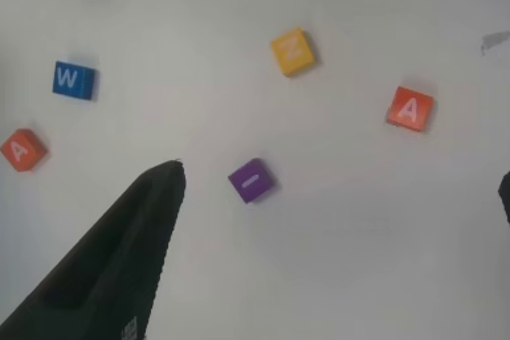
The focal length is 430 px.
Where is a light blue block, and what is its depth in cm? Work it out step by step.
Position in the image: (74, 76)
Endpoints: (53, 76), (93, 85)
Size in the image = sqrt((93 - 53)^2 + (85 - 76)^2) = 41 px
Physical size ≈ 3.6 cm
Depth = focal length * physical size / size in the image = 430 * 3.6 / 41 = 37.8 cm
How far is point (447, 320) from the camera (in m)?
0.39
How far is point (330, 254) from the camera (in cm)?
39.3
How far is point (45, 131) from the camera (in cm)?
41.5
